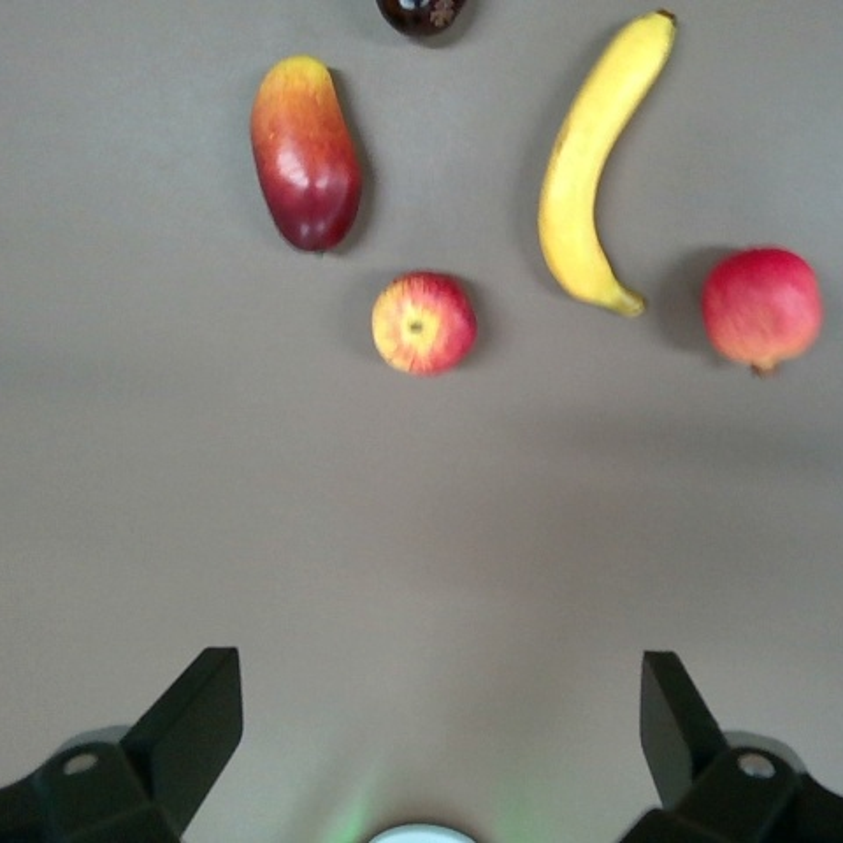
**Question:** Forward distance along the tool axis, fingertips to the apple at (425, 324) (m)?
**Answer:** 0.301 m.

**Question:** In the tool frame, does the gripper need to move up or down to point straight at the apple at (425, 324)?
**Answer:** Up.

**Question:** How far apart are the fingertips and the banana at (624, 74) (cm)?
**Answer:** 39.6 cm.

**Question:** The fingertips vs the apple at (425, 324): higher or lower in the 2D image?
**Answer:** Lower.

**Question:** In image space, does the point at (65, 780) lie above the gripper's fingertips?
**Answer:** No.

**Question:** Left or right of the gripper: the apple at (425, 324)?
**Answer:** Left.

